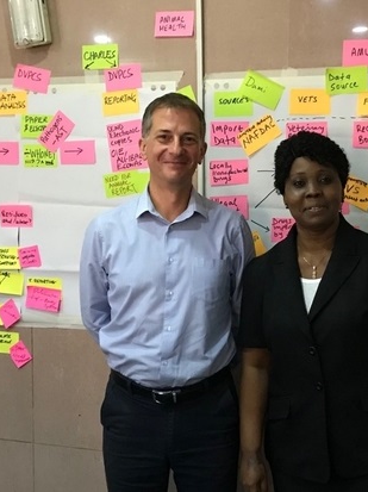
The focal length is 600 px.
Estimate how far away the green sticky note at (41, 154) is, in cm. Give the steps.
Endpoints: (22, 156), (56, 156)
True size ≈ 10.9 cm
Size in pixels = 56 - 22 = 34 px
Distance from the camera = focal length × true size / size in pixels = 600 × 10.9 / 34 = 192.4 cm
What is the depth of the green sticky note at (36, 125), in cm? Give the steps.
Endpoints: (21, 118), (52, 118)
True size ≈ 9.8 cm
Size in pixels = 52 - 21 = 31 px
Distance from the camera = focal length × true size / size in pixels = 600 × 9.8 / 31 = 189.7 cm
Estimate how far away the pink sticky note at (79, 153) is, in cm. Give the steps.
Endpoints: (59, 152), (95, 152)
True size ≈ 11.2 cm
Size in pixels = 95 - 59 = 36 px
Distance from the camera = focal length × true size / size in pixels = 600 × 11.2 / 36 = 186.7 cm
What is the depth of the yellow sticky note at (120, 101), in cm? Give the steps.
Endpoints: (102, 103), (139, 103)
True size ≈ 11.1 cm
Size in pixels = 139 - 102 = 37 px
Distance from the camera = focal length × true size / size in pixels = 600 × 11.1 / 37 = 180.0 cm
